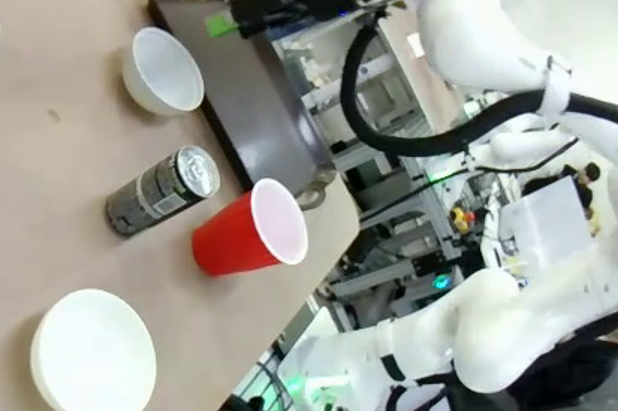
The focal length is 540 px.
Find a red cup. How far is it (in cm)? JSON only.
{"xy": [258, 232], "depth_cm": 54.3}
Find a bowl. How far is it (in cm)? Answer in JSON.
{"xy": [92, 348], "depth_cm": 41.9}
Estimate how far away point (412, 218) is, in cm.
239.3
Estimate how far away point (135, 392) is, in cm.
43.2
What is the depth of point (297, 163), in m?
0.890
